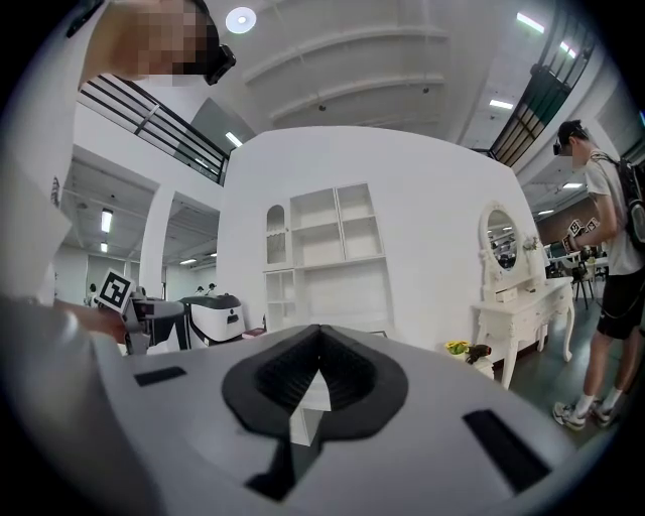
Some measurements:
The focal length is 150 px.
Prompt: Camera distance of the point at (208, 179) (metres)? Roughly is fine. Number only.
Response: 1.9

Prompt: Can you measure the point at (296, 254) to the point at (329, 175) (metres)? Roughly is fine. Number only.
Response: 0.9

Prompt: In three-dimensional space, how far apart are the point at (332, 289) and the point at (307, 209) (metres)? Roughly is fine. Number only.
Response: 0.8

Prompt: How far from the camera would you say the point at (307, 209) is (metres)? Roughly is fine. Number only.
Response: 1.5

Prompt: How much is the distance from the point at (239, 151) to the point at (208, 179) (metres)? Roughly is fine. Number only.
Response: 0.8

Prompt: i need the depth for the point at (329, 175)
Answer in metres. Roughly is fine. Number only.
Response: 1.5

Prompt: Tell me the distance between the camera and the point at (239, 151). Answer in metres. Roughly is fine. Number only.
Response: 2.2

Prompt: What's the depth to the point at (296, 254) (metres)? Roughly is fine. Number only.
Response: 1.3

